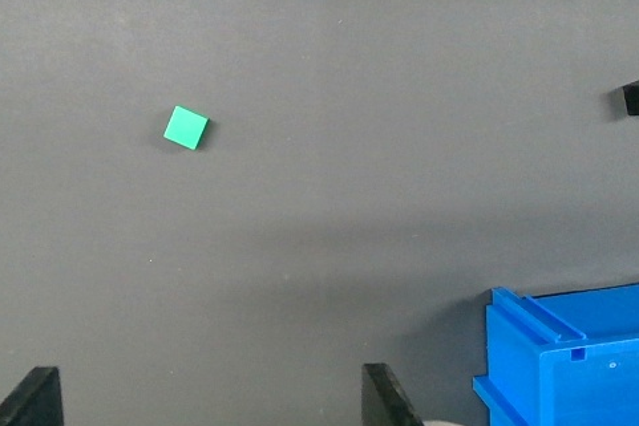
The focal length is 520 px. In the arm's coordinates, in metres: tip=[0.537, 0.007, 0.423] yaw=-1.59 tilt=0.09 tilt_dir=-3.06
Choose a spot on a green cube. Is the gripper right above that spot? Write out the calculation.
Green cube: pixel (186, 126)
Where the gripper would land: (233, 194)
Error right in the image ≈ -0.046 m
Error up in the image ≈ 0.077 m
Image right, in the arm's axes = (cos(yaw), sin(yaw)) = (cos(-1.59), sin(-1.59)) = (-0.019, -1.000)
Image up, in the arm's axes = (-sin(yaw), cos(yaw)) = (1.000, -0.019)
Move = error right · image right + error up · image up = -0.046 · (-0.019, -1.000) + 0.077 · (1.000, -0.019) = (0.078, 0.045) m
Target = tip + move = (0.537, 0.007) + (0.078, 0.045) = (0.615, 0.052) m
Distance to move = √(0.078² + 0.045²) = 0.090 m
Lined up (within 0.02 m)? 0.090 ≥ 0.02, so no
